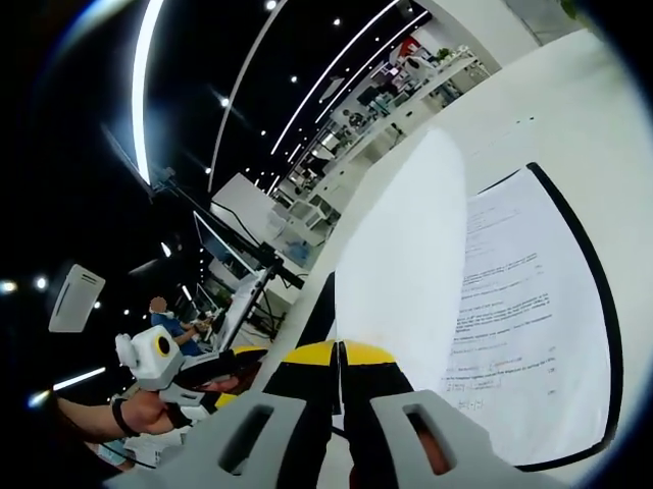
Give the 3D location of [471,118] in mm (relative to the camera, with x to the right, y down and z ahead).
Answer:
(367, -350, 412)

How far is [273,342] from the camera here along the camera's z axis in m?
0.541

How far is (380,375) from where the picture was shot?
7.4cm

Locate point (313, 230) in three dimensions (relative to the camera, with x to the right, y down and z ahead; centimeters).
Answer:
(-35.6, -31.1, 361.6)

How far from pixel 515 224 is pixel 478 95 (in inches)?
25.92

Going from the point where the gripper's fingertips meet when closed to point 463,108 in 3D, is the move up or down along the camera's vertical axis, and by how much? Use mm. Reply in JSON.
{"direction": "up", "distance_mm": 529}

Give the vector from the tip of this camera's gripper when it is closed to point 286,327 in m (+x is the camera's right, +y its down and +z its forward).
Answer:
(-0.134, 0.148, 0.414)

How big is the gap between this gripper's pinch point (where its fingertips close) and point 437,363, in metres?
0.100

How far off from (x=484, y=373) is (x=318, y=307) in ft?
1.247

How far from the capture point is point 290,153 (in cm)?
543.0

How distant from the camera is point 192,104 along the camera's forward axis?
2.066 m

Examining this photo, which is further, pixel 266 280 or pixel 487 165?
pixel 266 280

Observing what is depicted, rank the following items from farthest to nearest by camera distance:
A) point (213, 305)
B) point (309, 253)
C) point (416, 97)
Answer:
point (309, 253) → point (416, 97) → point (213, 305)

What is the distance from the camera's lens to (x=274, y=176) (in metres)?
5.505

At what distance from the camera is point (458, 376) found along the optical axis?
0.128 meters

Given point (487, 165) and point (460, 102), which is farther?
point (460, 102)

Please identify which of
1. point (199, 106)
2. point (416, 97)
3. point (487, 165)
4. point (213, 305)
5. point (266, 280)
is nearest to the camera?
point (487, 165)

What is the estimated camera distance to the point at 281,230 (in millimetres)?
4180

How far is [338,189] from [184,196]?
7.679ft

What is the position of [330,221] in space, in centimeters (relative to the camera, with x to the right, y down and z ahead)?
(-7.7, -44.2, 342.8)

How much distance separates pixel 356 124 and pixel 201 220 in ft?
18.006

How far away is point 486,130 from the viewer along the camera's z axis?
1.057 feet

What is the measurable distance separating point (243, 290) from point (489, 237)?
0.651 metres

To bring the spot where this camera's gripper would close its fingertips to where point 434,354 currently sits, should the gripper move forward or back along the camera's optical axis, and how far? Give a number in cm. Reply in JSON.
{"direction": "forward", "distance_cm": 3.9}

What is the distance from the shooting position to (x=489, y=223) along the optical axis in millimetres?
201

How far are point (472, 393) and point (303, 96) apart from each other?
5690 mm

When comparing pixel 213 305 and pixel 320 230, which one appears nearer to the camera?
pixel 213 305
